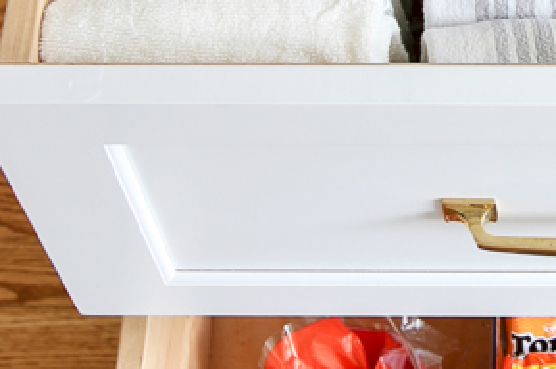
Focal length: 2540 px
Pixel x=428, y=281 sits 1.282 meters from the camera.
From the lens, the folded white dish towel @ x=222, y=27 is about 1.175 meters away.
The range from the camera to pixel x=456, y=170 is 1.174 meters.
